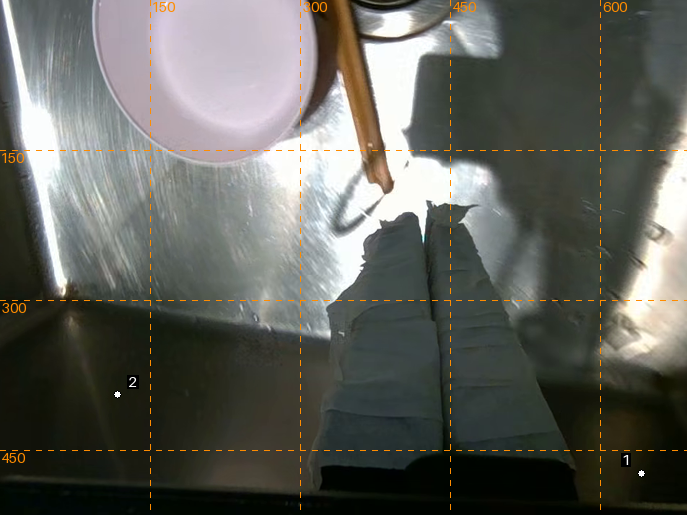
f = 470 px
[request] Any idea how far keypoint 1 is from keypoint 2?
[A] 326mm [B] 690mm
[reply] [A] 326mm
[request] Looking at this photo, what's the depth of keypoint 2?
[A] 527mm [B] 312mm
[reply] [B] 312mm
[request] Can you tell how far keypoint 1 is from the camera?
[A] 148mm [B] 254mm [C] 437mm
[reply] [B] 254mm
